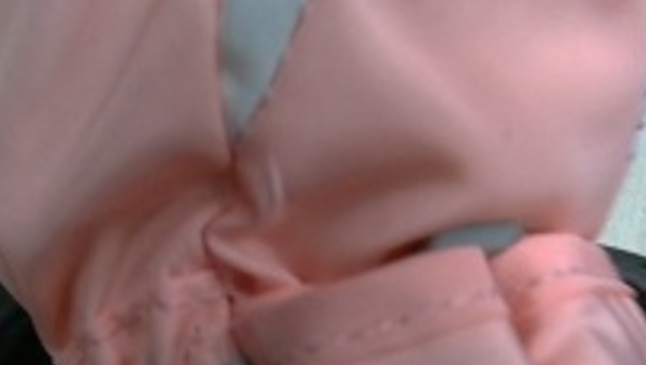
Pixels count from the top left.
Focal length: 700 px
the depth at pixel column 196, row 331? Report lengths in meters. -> Depth: 0.059 meters.
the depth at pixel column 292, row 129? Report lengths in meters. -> Depth: 0.061 meters.
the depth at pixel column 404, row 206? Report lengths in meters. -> Depth: 0.063 meters.
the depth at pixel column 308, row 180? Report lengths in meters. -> Depth: 0.061 meters.
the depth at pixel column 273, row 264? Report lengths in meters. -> Depth: 0.062 meters.
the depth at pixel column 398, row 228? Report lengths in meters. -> Depth: 0.063 meters.
